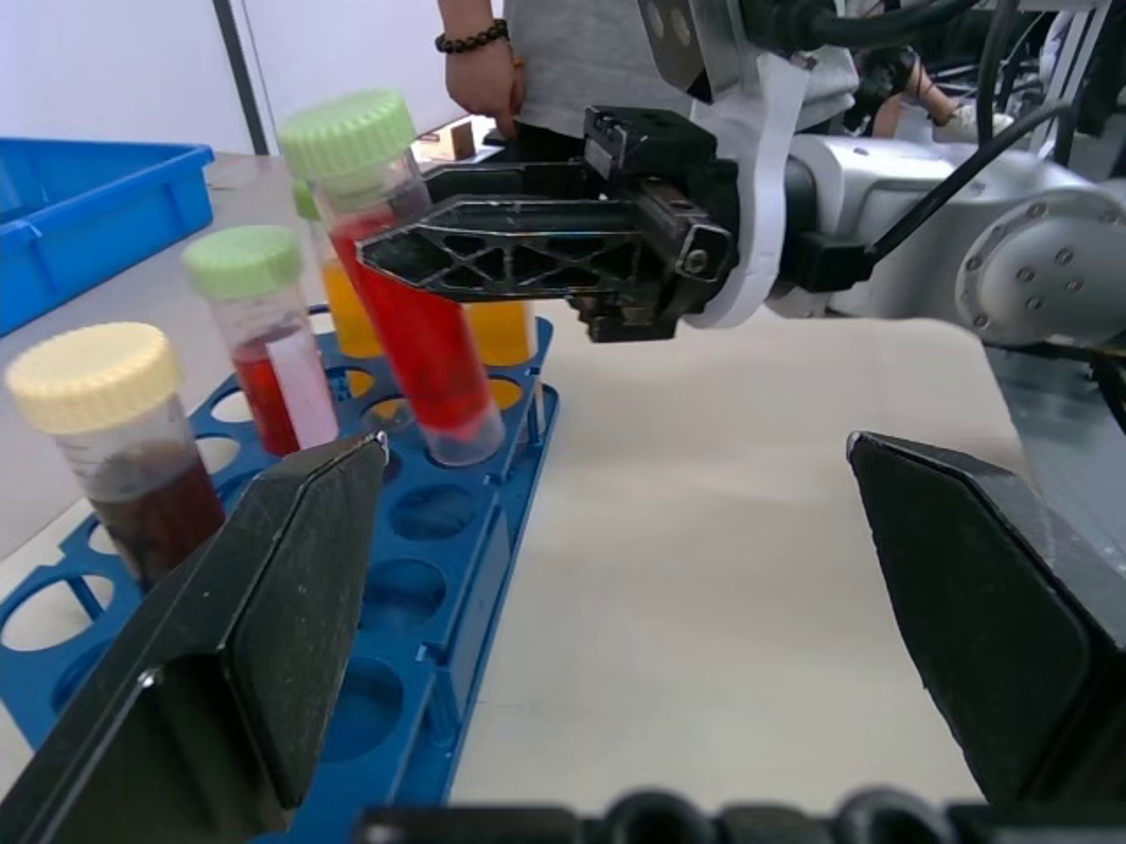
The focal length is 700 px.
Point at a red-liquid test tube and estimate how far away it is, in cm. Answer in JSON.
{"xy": [345, 145], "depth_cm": 16.9}
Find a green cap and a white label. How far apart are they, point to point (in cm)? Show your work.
Green cap: pixel (243, 262), depth ≈ 20.4 cm
White label: pixel (294, 359), depth ≈ 22.8 cm
Gap across the image ≈ 2.7 cm
Depth gap = 22.8 − 20.4 = 2.4 cm
Distance = √(gap across the image² + depth gap²) = √(2.7² + 2.4²) = 3.6 cm
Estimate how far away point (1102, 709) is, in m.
0.06
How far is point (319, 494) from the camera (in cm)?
7.7
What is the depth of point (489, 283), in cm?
18.5
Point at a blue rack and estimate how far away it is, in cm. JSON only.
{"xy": [447, 523], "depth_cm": 22.8}
